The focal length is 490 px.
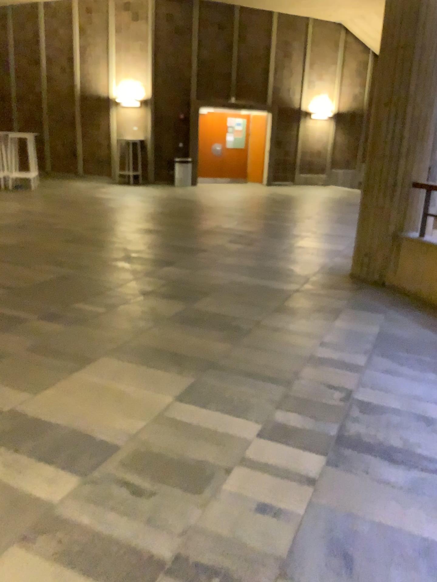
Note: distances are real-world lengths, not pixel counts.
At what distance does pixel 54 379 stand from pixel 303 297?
6.89ft

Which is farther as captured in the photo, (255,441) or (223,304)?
(223,304)

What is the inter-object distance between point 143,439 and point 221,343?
42.6 inches

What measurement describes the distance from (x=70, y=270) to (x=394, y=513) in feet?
11.5

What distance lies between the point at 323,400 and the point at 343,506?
71 cm

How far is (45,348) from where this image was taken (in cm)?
284

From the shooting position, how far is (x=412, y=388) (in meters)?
2.52

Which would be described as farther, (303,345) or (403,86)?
(403,86)

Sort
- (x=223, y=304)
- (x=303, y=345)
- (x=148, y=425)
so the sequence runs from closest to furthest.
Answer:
(x=148, y=425) → (x=303, y=345) → (x=223, y=304)

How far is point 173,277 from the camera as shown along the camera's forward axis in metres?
4.32

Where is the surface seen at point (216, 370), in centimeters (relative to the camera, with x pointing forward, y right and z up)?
(265, -1, -47)

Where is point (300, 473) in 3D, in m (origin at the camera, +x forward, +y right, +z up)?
(1.82, 0.31, -0.70)

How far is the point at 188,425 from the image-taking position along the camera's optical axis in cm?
211

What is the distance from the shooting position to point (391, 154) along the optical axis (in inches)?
165

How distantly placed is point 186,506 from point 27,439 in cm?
75

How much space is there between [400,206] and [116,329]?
8.78 ft

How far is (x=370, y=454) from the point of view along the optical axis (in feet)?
6.40

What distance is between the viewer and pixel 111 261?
4773 millimetres

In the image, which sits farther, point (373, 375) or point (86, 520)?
point (373, 375)

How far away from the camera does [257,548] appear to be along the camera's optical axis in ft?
4.88

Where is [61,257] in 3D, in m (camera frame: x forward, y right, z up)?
(4.88, -1.56, 0.28)

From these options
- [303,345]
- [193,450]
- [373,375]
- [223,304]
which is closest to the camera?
[193,450]

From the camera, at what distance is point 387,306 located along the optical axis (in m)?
3.82
